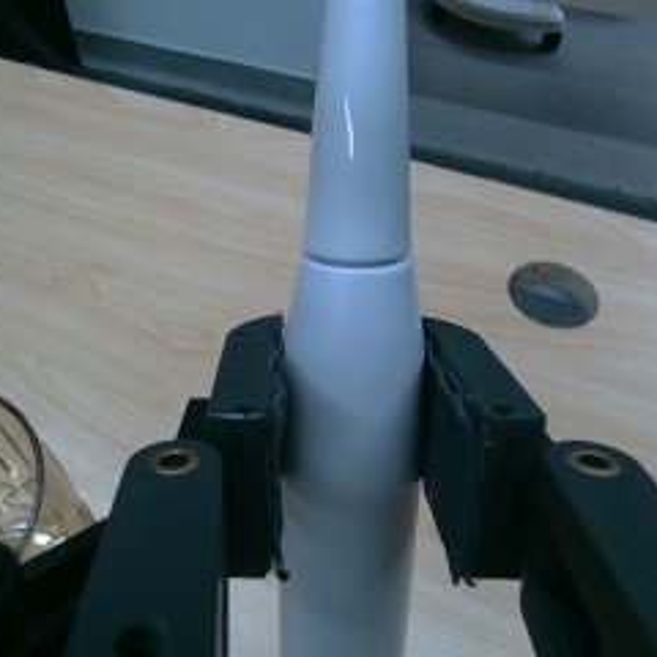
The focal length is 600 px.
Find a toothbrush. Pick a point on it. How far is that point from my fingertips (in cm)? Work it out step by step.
Where the fingertips would meet: pixel (344, 362), depth ≈ 11.2 cm
Toothbrush: pixel (349, 329), depth ≈ 8.5 cm
Forward = object depth − fingertip depth = 8.5 − 11.2 = -2.7 cm
Right of the fingertips ≈ -0.1 cm
Down from the fingertips ≈ -0.6 cm
Distance = √(forward² + right² + down²) = √((-2.7)² + (-0.1)² + (-0.6)²) = 2.8 cm
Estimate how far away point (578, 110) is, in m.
1.40
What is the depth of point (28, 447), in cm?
17.5
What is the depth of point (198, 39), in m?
1.44
